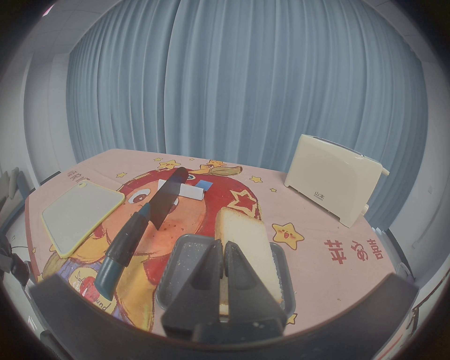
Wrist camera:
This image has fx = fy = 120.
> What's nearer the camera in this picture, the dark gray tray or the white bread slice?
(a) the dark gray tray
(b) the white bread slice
b
